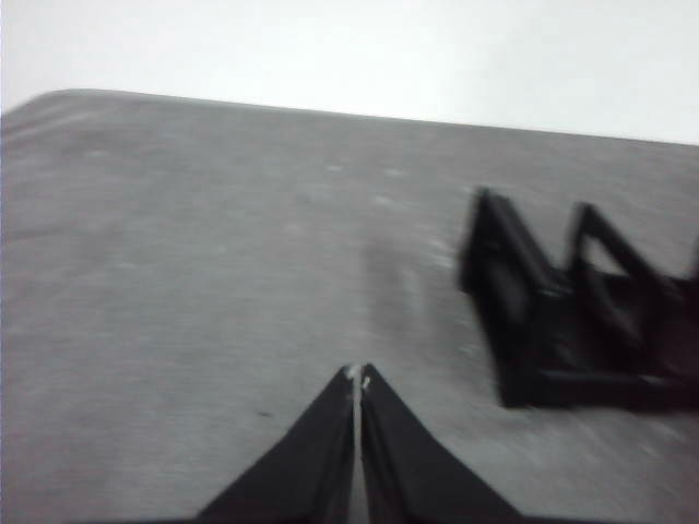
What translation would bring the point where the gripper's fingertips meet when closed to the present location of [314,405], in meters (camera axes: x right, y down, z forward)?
(-0.010, -0.001, -0.023)

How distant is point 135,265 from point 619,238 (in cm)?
31.5

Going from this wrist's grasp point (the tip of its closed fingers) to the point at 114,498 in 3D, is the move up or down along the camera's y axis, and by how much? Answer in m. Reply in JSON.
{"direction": "down", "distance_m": 0.070}

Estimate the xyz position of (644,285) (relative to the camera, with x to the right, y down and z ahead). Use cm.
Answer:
(15.5, 1.2, 26.8)

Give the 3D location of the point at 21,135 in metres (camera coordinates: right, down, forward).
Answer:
(-0.356, -0.134, 0.527)

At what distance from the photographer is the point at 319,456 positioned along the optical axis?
0.08m

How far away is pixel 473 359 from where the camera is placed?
0.30 meters

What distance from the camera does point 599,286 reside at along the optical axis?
35.0 cm

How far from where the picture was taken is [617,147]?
69.2 centimetres

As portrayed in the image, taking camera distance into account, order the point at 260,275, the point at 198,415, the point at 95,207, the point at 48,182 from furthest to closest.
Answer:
the point at 48,182 → the point at 95,207 → the point at 260,275 → the point at 198,415

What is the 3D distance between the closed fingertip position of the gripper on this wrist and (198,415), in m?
0.16

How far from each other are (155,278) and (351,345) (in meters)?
0.14

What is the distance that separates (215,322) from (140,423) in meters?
0.08

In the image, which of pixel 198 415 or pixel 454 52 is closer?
pixel 198 415

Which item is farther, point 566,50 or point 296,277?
point 566,50

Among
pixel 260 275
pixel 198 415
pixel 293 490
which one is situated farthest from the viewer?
pixel 260 275

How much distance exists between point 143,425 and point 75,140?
1.329 feet

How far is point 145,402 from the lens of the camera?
25.4cm

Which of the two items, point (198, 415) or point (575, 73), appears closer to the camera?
point (198, 415)

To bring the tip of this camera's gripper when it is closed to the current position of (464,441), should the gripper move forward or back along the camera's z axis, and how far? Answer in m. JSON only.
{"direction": "forward", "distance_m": 0.130}

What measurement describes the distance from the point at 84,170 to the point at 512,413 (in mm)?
429

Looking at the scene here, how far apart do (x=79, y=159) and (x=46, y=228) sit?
0.14m

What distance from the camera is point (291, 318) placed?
12.61 inches

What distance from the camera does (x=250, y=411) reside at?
0.838ft

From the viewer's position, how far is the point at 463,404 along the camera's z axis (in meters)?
0.27

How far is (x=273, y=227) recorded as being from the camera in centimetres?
41.5

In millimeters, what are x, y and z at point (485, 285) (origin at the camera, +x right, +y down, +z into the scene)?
(86, 15, 334)
